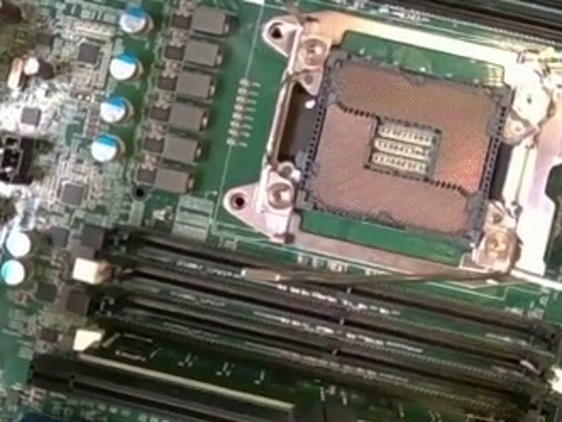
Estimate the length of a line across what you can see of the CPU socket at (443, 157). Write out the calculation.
Actual span ≈ 8.6 cm
Endpoints: (273, 120), (546, 180)
Span in the image = √((546 - 273)² + (180 - 120)²) = 280 px
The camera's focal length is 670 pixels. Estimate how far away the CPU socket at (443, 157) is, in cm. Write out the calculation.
Depth = focal length · actual span / span in the image = 670 · 8.6 / 280 = 20.6 cm
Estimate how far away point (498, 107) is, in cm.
21.0
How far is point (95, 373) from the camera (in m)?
0.213
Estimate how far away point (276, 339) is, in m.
0.214
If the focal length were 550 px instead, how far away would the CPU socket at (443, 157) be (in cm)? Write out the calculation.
Depth = focal length · actual span / span in the image = 550 · 8.6 / 280 = 16.9 cm
